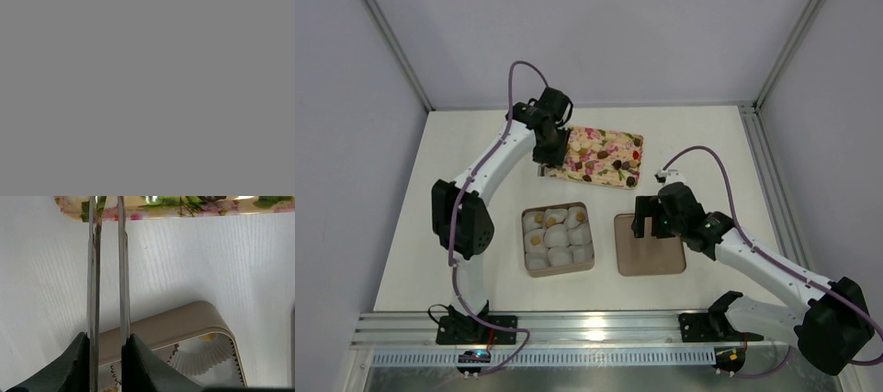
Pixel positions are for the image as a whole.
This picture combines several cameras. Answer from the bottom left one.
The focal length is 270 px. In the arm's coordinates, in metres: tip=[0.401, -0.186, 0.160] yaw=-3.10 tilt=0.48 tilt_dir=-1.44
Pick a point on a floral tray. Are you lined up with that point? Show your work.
Floral tray: pixel (279, 204)
Spot straight below the gripper: (115, 270)
Gap right in the picture ~ 0.145 m
Gap up in the picture ~ 0.067 m
Picture right, in the arm's axes = (cos(yaw), sin(yaw)) = (cos(-3.10), sin(-3.10)) = (-0.999, -0.042)
Picture up, in the arm's axes = (-sin(yaw), cos(yaw)) = (0.042, -0.999)
Move = gap right * picture right + gap up * picture up = 0.145 * (-0.999, -0.042) + 0.067 * (0.042, -0.999) = (-0.142, -0.073) m
Goal = tip + move = (0.401, -0.186) + (-0.142, -0.073) = (0.259, -0.259) m
Distance to move = sqrt((-0.142)**2 + (-0.073)**2) = 0.160 m
Lined up (within 0.02 m)? 0.160 >= 0.02, so no
